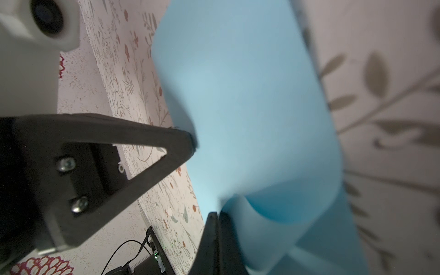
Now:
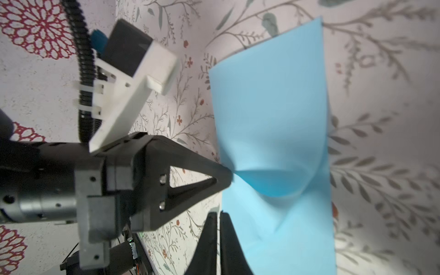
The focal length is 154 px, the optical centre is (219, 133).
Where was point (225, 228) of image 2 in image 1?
on the gripper
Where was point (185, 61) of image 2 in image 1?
[133, 40]
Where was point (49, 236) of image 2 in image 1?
[90, 255]
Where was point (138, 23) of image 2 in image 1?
[95, 19]
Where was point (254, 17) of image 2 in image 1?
out of view
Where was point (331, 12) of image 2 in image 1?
out of view
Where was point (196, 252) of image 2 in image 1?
on the gripper
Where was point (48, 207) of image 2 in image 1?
out of view
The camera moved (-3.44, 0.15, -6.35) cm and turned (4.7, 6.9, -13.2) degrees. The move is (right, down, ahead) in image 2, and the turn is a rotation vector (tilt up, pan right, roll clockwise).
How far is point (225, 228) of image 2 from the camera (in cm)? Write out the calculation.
Same point in image 1: it moves with the camera, so can't triangulate
Depth ~ 7.7 cm
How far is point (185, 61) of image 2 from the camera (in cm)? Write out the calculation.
Same point in image 1: (133, 40)
Lens distortion: small, but non-square pixels can throw off triangulation
Depth ~ 20.7 cm
